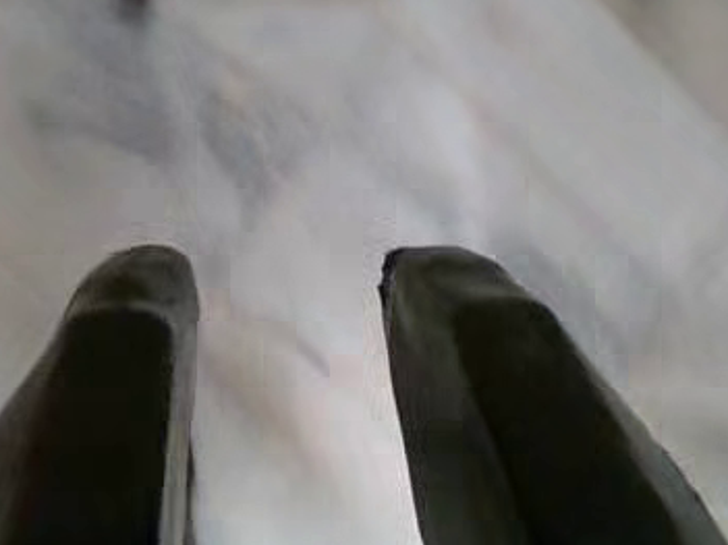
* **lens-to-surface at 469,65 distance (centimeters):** 64.0
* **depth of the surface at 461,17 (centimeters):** 63.8
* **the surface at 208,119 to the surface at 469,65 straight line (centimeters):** 20.4
